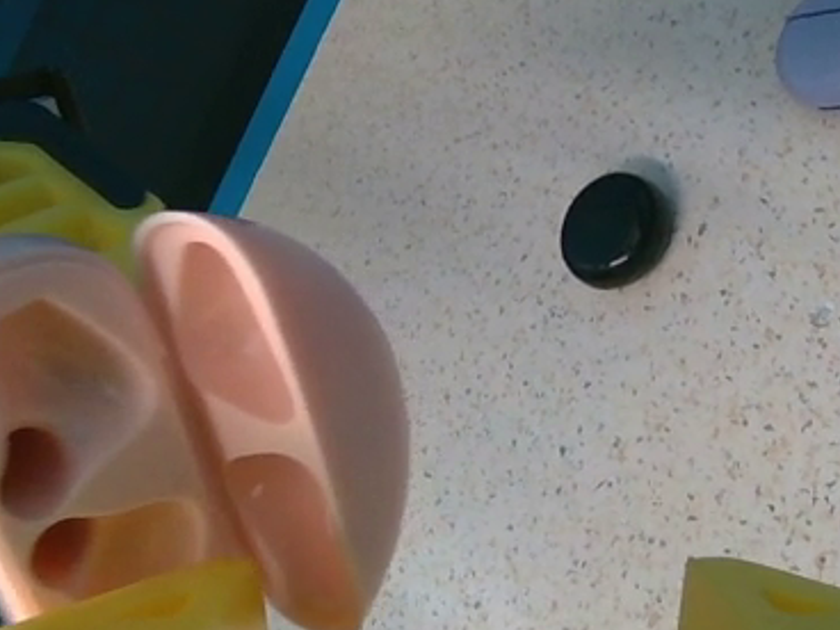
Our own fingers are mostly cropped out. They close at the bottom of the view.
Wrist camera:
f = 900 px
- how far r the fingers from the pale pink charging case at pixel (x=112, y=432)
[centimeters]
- 4.0 cm
